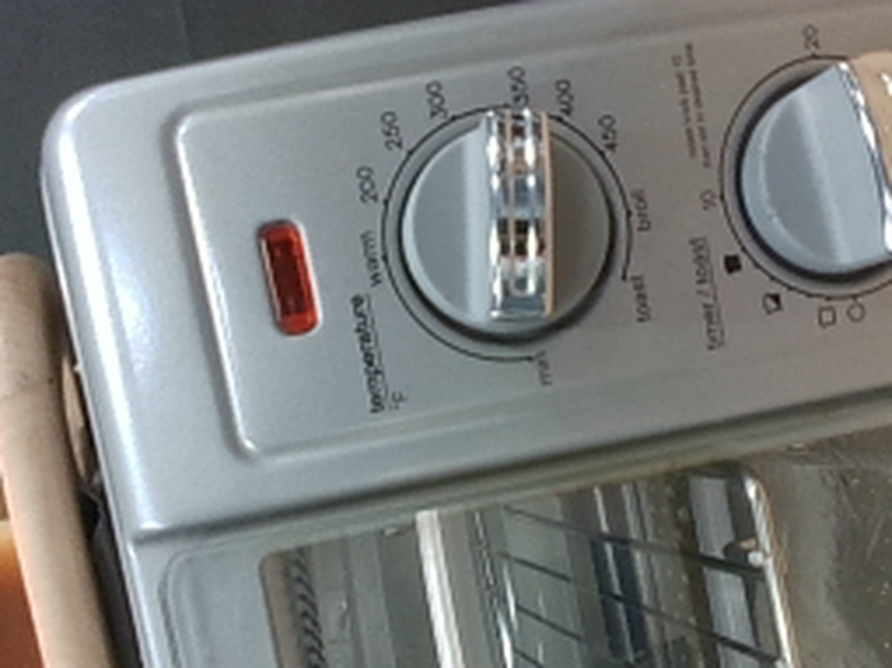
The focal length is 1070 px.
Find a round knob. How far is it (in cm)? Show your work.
Pixel: (837, 187)
Edges: (802, 85), (872, 268)
Size in pixels = √((872 - 802)² + (268 - 85)²) = 196 px
Physical size ≈ 3.4 cm
Distance = focal length × physical size / size in pixels = 1070 × 3.4 / 196 = 18.6 cm
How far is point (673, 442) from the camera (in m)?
0.195
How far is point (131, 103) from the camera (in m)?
0.182
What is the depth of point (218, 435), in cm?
18.6
